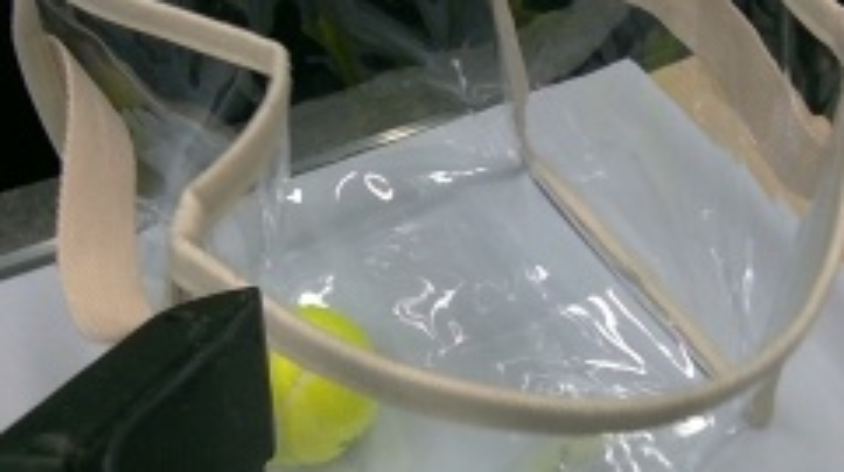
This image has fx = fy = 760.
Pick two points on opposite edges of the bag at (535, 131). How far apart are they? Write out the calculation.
Physical span ≈ 22.5 cm
Opposite edges: (84, 333), (829, 0)
Apparent span = sqrt((829 - 84)^2 + (333 - 0)^2) = 816 px
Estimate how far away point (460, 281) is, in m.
0.403
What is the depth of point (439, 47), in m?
0.385
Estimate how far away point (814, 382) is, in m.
0.369
